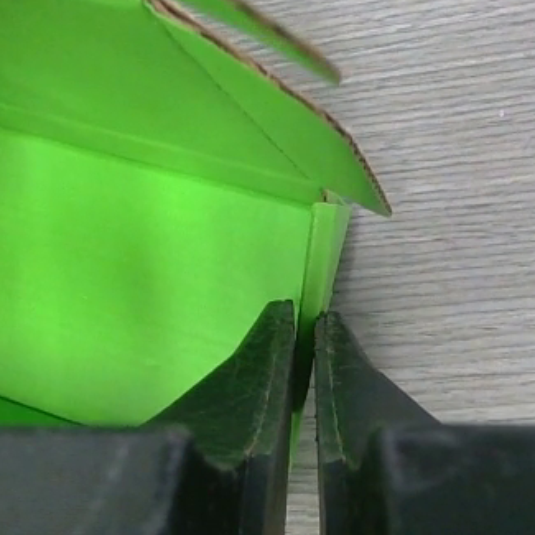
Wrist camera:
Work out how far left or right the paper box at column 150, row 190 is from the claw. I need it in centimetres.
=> left by 4.0 cm
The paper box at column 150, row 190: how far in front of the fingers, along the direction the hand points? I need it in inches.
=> 1.4 in
